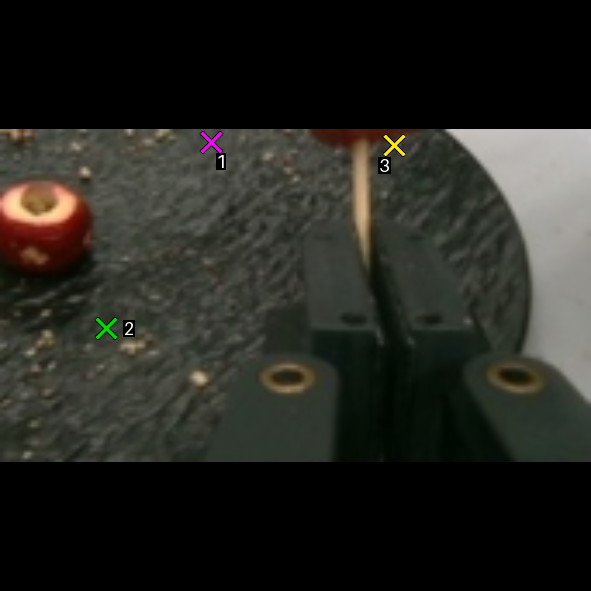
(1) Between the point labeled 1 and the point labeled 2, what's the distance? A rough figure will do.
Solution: ~10 centimetres
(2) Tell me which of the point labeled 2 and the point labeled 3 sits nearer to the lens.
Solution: The point labeled 2
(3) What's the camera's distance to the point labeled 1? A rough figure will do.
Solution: ~25 centimetres
